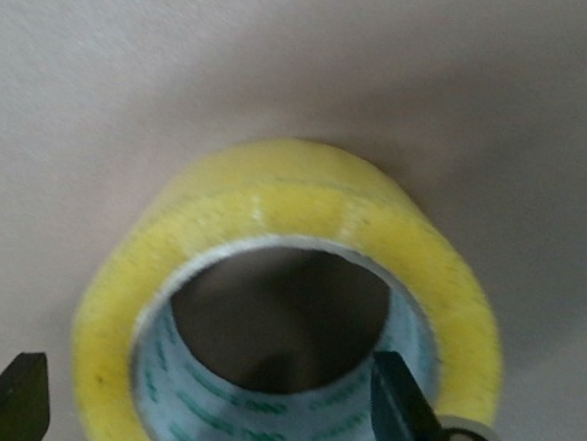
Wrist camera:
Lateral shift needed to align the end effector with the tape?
10 mm to the left

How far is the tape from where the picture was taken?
roughly 149 mm

